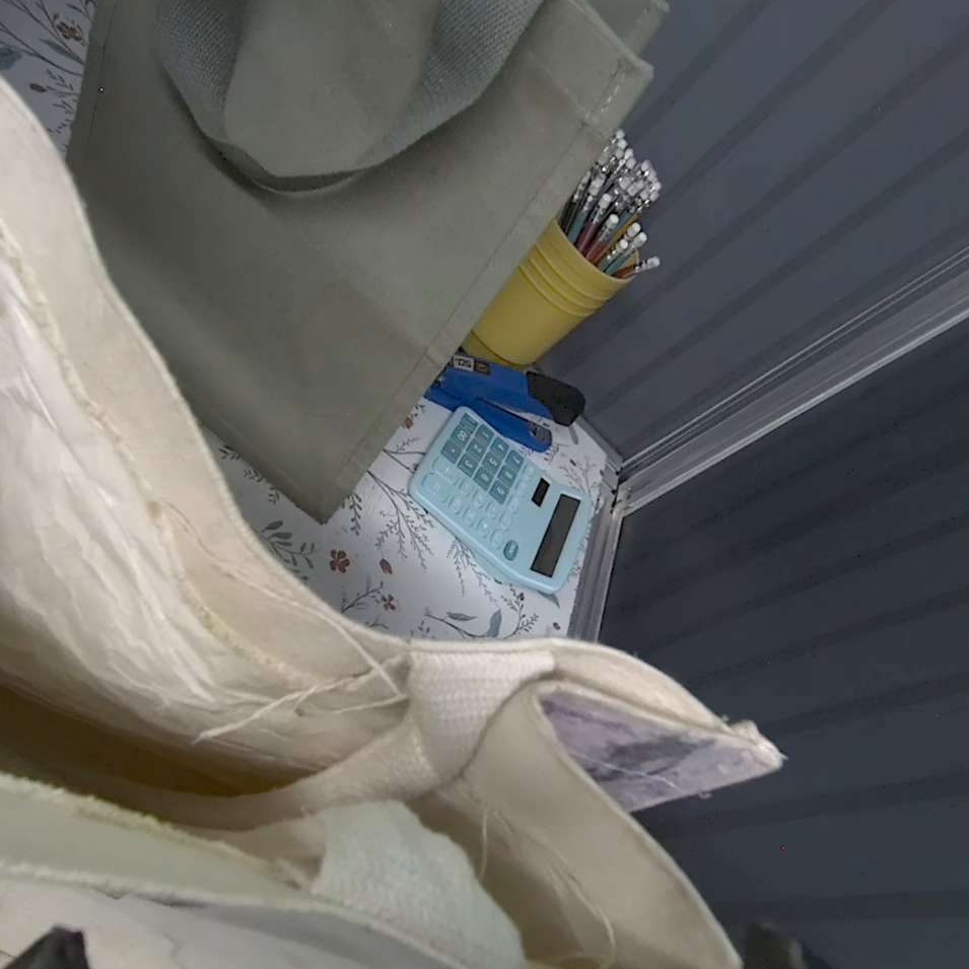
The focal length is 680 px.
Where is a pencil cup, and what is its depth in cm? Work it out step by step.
Position in the image: (559, 288)
Opposite edges: (503, 363), (583, 257)
Size in pixels = √((583 - 503)² + (363 - 257)²) = 133 px
Physical size ≈ 10.9 cm
Distance = focal length × physical size / size in pixels = 680 × 10.9 / 133 = 55.7 cm
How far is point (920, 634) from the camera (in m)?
0.429
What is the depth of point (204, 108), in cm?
33.3
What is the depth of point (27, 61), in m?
0.467
